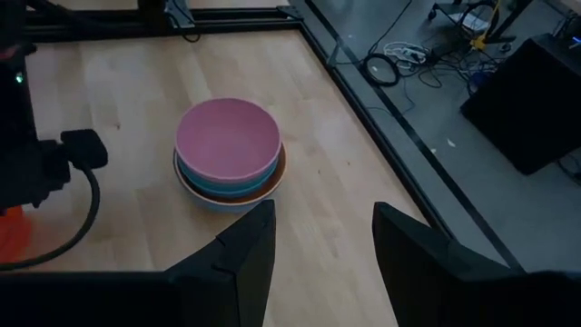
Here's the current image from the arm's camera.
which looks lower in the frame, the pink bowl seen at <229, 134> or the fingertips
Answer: the fingertips
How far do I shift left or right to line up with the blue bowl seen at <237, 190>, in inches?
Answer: left: 3.4 in
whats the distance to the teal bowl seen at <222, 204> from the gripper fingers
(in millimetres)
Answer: 331 mm
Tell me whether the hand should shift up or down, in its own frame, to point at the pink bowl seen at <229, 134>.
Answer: down
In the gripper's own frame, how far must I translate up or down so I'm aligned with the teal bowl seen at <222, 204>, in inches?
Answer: down: 5.7 in
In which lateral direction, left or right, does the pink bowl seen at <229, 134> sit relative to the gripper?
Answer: left
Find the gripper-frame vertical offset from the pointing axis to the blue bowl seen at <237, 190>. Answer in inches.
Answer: down: 4.8 in
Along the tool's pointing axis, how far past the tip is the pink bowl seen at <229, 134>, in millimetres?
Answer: 359 mm
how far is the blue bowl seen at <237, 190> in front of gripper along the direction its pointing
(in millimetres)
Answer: 275 mm
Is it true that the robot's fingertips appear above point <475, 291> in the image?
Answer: yes
